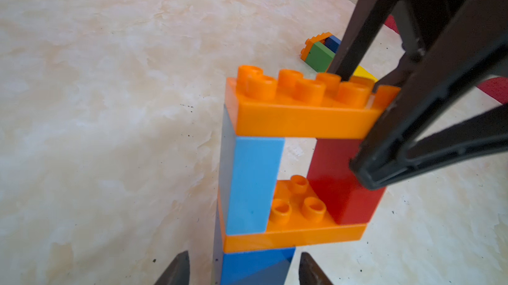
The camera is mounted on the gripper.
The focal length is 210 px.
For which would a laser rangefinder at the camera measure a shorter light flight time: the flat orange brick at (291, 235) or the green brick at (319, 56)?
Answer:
The flat orange brick
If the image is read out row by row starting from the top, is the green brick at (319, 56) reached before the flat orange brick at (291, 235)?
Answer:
Yes
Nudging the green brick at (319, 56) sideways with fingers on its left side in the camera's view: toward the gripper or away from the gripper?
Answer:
Away from the gripper
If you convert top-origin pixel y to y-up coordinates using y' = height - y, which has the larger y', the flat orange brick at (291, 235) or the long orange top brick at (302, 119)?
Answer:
The long orange top brick
